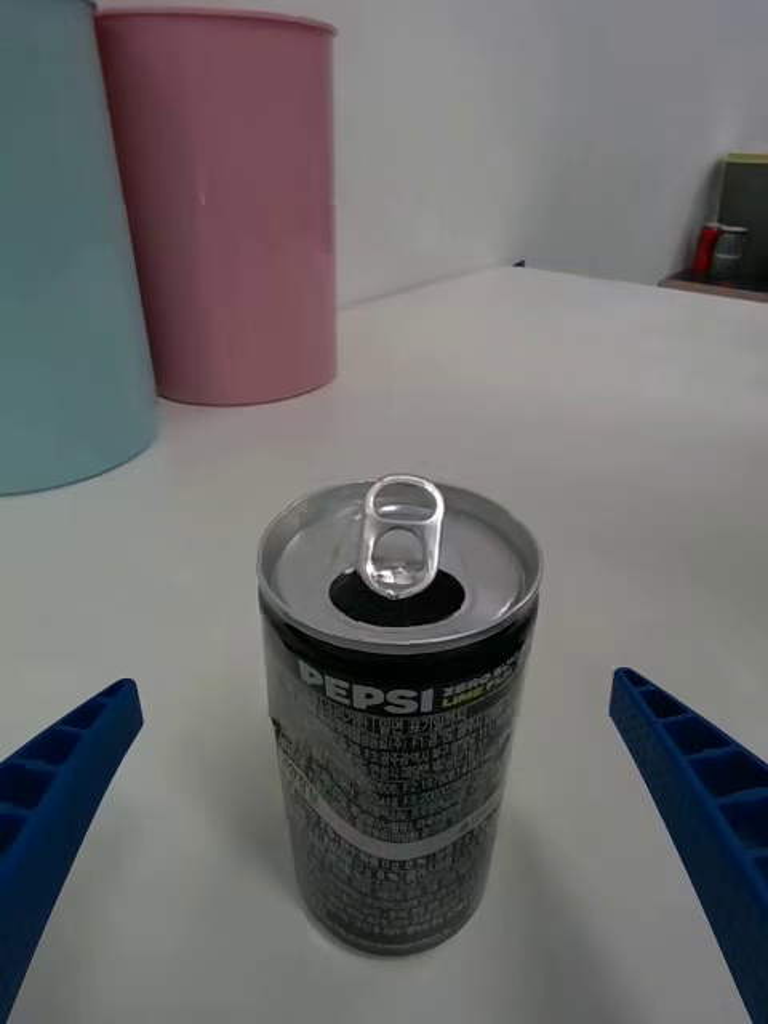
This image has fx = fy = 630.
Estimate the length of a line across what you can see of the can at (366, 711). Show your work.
True span ~ 4.8 cm
Endpoints: (269, 700), (513, 728)
Span in the image = sqrt((513 - 269)**2 + (728 - 700)**2) = 246 px
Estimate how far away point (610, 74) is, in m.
0.900
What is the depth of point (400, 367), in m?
0.520
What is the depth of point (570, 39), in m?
0.796
